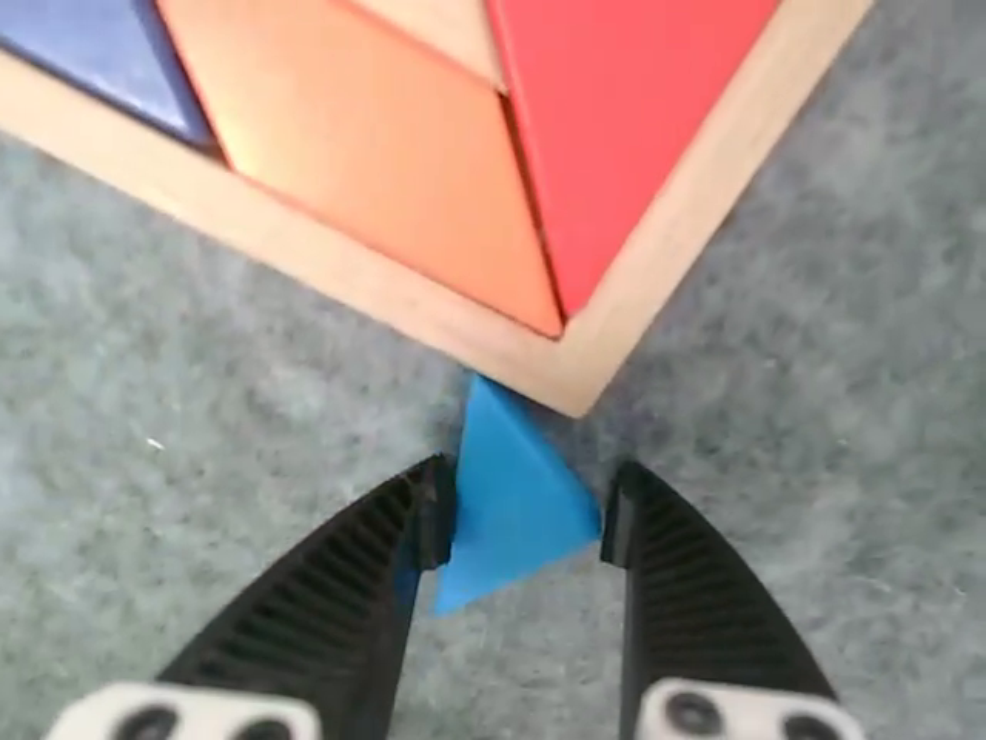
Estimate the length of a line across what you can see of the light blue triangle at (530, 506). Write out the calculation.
True span ≈ 2.2 cm
Edges: (457, 495), (599, 517)
Apparent span = √((599 - 457)² + (517 - 495)²) = 144 px
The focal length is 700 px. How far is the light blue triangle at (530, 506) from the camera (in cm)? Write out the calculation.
Distance = focal length · true span / apparent span = 700 · 2.2 / 144 = 10.7 cm
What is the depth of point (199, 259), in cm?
10.5
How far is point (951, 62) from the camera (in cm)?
9.3
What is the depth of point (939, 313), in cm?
10.8
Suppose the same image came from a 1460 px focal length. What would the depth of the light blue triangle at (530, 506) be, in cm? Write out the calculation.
Distance = focal length · true span / apparent span = 1460 · 2.2 / 144 = 22.3 cm
